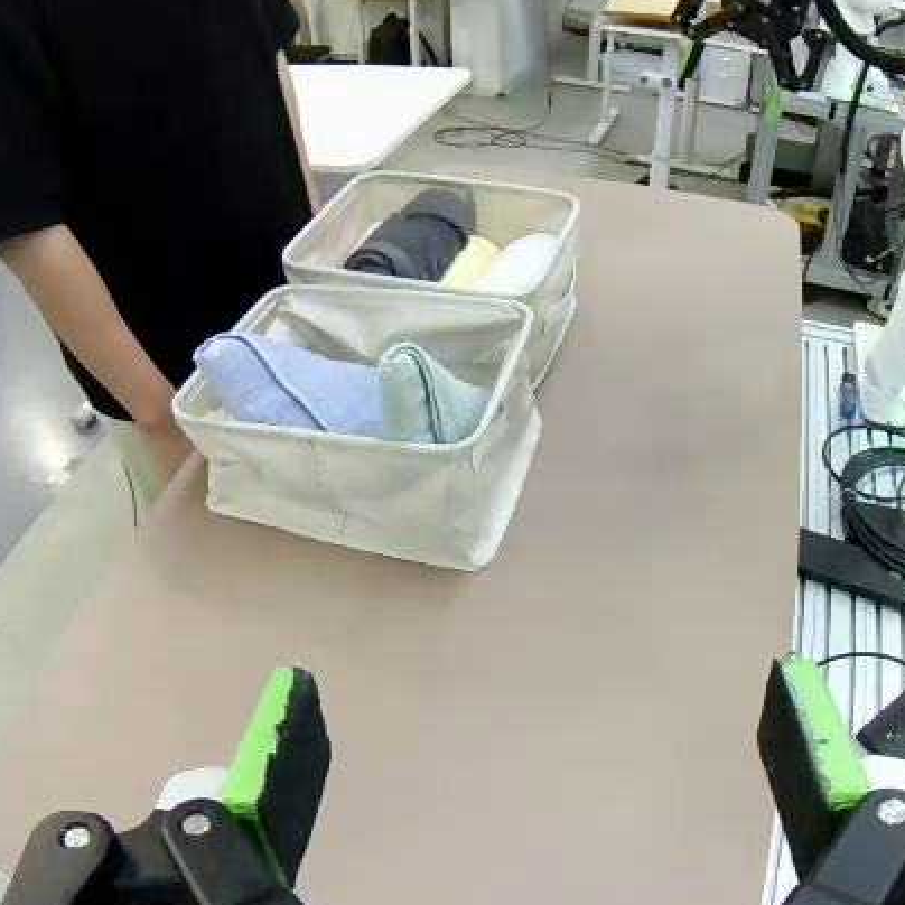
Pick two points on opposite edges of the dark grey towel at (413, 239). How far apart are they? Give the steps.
Real span ≈ 8.0 cm
Endpoints: (392, 217), (444, 270)
Apparent span = √((444 - 392)² + (270 - 217)²) = 74 px
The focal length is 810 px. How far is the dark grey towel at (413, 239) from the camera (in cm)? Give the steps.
Distance from the camera = focal length × real span / apparent span = 810 × 8.0 / 74 = 87.6 cm
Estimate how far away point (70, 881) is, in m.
0.080
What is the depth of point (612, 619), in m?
0.652
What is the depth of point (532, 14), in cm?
409.9
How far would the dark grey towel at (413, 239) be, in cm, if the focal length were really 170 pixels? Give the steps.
Distance from the camera = focal length × real span / apparent span = 170 × 8.0 / 74 = 18.4 cm
